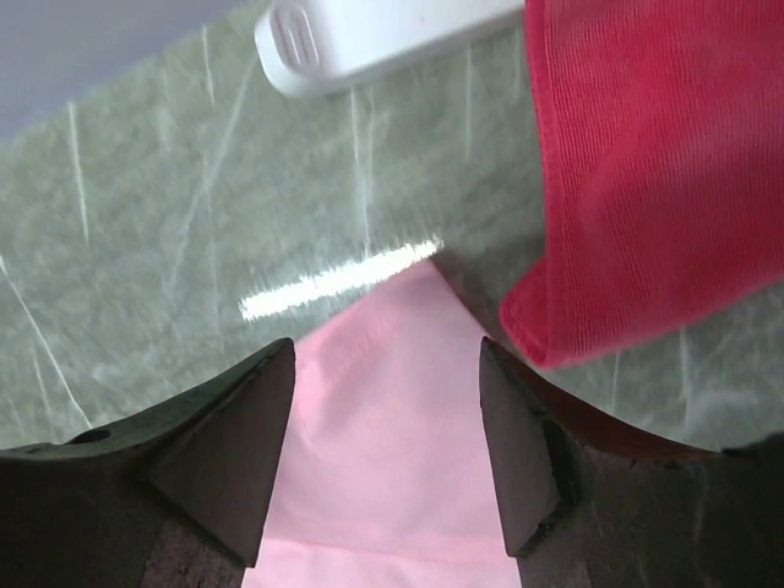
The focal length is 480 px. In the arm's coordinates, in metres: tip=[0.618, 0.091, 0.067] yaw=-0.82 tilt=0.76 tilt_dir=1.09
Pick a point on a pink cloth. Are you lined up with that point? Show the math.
Pink cloth: pixel (385, 495)
Spot straight below the gripper: (424, 320)
Error right in the picture ~ -0.018 m
Error up in the picture ~ -0.081 m
Picture right, in the arm's axes = (cos(yaw), sin(yaw)) = (cos(-0.82), sin(-0.82)) = (0.682, -0.731)
Picture up, in the arm's axes = (-sin(yaw), cos(yaw)) = (0.731, 0.682)
Move = error right * picture right + error up * picture up = -0.018 * (0.682, -0.731) + (-0.081) * (0.731, 0.682) = (-0.071, -0.042) m
Target = tip + move = (0.618, 0.091) + (-0.071, -0.042) = (0.547, 0.049) m
Distance to move = sqrt((-0.071)**2 + (-0.042)**2) = 0.082 m
Lined up (within 0.02 m)? 0.082 >= 0.02, so no
